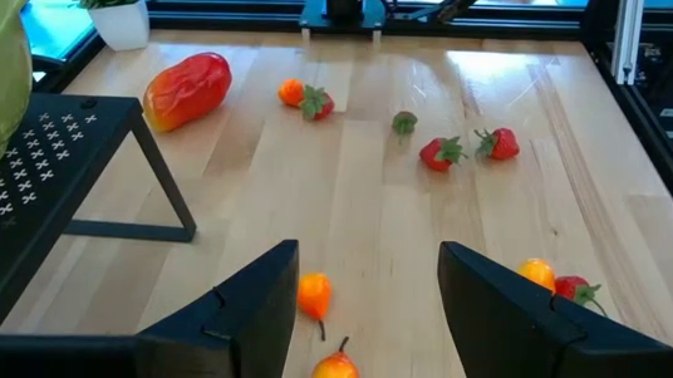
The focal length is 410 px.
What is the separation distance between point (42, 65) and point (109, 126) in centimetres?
41.0

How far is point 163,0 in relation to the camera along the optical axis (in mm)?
679

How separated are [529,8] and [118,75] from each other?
2.032 ft

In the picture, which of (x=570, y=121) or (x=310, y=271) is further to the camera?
(x=570, y=121)

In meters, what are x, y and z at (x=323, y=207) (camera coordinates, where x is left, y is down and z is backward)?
(0.013, 0.018, -0.395)

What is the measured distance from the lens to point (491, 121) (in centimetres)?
47.8

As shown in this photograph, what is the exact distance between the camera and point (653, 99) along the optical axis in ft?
2.09

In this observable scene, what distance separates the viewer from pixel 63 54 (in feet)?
1.85

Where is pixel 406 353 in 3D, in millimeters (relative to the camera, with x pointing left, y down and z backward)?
(-51, 121, -300)

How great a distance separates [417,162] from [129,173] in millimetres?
307

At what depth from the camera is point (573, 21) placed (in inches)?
23.82

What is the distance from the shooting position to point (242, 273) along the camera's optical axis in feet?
0.27

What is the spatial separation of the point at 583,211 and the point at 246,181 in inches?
12.99

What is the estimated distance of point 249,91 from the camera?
20.78 inches

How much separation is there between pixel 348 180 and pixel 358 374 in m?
0.19

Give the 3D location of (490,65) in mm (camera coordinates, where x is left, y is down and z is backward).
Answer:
(-210, -169, -557)

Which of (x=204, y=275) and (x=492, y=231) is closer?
(x=204, y=275)

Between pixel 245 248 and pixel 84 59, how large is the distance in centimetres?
43.4

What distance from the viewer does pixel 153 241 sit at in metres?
0.37

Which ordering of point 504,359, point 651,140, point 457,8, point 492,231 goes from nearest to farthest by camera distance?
point 504,359 → point 492,231 → point 651,140 → point 457,8

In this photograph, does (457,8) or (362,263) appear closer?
(362,263)

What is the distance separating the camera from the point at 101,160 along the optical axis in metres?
0.23

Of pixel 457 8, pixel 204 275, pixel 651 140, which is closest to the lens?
pixel 204 275
